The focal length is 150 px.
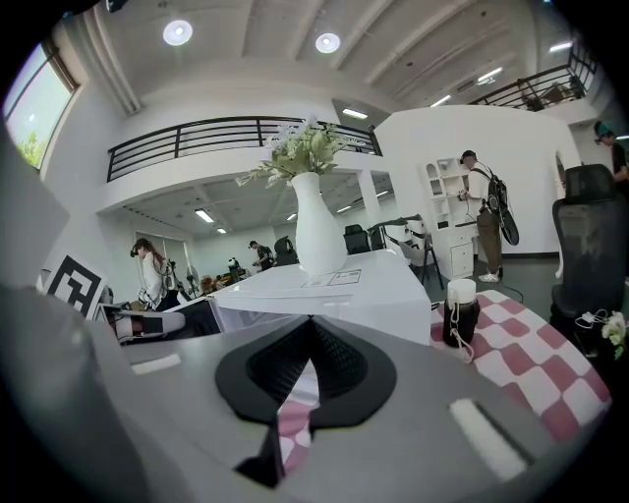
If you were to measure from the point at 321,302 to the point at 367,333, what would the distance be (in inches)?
4.46

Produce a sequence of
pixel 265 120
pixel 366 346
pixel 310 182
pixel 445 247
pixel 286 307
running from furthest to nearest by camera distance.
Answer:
pixel 265 120, pixel 445 247, pixel 310 182, pixel 286 307, pixel 366 346

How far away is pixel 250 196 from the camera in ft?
10.484

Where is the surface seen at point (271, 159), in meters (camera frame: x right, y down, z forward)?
(-0.077, -0.158, 0.240)

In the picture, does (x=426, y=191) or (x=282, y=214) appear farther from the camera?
(x=282, y=214)

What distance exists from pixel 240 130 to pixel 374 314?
10.659 feet

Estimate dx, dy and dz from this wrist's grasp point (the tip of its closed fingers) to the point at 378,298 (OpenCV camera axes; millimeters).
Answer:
(73, -1, 35)

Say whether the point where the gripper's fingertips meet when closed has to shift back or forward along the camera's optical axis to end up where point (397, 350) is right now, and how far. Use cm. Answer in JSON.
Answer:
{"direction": "back", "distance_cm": 4.7}

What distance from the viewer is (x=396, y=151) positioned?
265.0 cm

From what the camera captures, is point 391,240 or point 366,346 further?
point 391,240

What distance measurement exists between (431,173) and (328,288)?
290.9cm

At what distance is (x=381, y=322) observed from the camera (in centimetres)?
13.1

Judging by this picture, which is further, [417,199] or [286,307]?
[417,199]

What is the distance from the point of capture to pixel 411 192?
2.536 metres

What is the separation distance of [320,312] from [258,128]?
3232 millimetres

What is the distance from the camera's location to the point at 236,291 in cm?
29.3

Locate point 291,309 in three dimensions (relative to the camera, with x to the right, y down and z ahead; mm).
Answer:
(-34, 93, 210)

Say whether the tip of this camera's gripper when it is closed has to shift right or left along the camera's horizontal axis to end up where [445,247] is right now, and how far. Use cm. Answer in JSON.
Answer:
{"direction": "right", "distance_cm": 211.6}

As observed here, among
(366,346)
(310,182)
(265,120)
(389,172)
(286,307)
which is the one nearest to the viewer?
(366,346)

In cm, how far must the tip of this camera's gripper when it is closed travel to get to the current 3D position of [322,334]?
2.2

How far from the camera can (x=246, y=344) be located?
0.064 m

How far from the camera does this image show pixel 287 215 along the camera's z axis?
4640mm

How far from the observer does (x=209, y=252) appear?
415.9cm

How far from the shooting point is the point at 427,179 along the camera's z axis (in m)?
2.061

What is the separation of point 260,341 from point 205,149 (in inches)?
121.63

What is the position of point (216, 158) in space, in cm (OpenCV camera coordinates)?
(-153.7, -139.5, 188.8)

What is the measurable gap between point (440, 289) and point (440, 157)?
6.688ft
